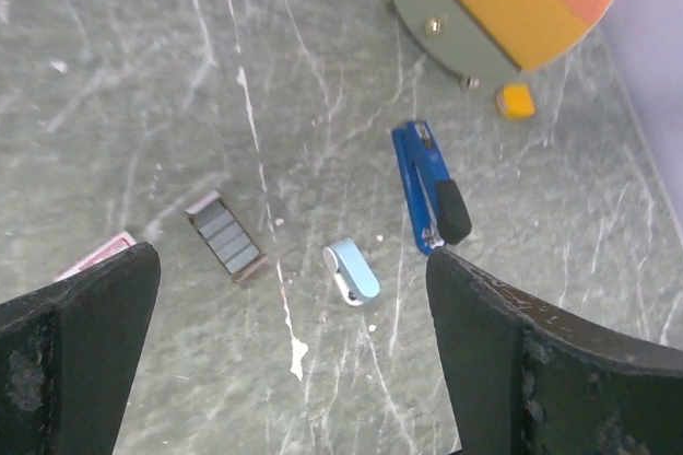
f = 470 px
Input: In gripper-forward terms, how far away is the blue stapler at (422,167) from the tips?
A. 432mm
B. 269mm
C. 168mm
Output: B
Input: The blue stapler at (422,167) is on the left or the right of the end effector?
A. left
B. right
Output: B
